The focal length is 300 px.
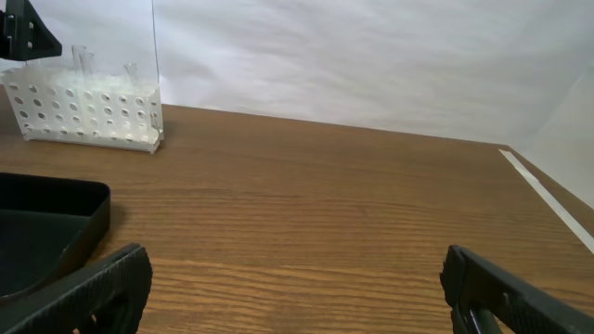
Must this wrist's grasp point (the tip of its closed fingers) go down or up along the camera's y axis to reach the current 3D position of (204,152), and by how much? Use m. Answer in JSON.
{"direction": "up", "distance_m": 0.058}

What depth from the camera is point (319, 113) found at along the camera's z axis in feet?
2.100

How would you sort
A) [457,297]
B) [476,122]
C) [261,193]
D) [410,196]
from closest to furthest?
[457,297] → [261,193] → [410,196] → [476,122]

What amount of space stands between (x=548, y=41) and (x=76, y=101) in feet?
2.650

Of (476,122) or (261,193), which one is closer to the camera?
(261,193)

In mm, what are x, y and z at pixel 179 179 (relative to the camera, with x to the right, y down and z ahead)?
(-157, 13, 411)

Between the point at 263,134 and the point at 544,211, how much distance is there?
48.7 centimetres

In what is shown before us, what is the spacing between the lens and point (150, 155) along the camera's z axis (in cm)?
44.9

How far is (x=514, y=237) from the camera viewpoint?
0.417 m

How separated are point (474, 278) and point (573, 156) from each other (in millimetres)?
730

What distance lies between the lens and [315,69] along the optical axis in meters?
0.588

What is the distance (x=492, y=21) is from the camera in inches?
21.75

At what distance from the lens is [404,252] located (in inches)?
14.14

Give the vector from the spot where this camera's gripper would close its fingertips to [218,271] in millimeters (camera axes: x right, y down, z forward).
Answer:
(-76, 69, 198)

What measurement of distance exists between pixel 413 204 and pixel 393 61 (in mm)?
296

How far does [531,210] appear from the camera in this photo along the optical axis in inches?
19.13

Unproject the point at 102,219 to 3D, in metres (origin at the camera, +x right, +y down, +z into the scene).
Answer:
(-0.190, 0.049, 0.297)

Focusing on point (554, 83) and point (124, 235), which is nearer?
point (124, 235)

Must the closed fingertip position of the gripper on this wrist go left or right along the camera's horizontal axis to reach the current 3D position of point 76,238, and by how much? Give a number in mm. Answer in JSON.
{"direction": "left", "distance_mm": 184}

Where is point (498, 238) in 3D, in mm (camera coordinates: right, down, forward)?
(275, 93, 408)

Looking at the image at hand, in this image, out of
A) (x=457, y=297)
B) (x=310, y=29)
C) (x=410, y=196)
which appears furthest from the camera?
(x=310, y=29)

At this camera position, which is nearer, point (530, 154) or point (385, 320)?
point (385, 320)

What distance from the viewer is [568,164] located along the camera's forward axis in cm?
61.0

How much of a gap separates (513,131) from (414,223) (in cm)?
46.0

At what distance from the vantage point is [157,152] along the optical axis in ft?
1.505

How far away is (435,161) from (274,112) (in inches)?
13.09

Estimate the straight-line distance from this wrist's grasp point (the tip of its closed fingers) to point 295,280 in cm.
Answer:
21.9
